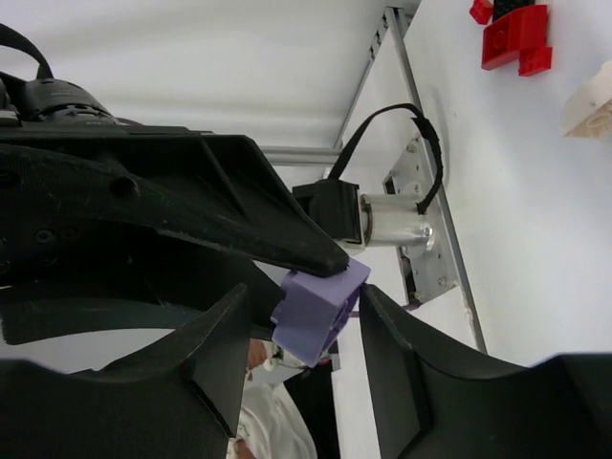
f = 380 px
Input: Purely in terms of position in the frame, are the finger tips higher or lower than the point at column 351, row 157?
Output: lower
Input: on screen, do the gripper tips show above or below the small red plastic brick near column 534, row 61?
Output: below
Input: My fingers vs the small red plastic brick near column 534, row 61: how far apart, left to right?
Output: 178 millimeters to the right
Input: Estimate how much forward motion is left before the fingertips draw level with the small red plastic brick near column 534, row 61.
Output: 211 millimeters
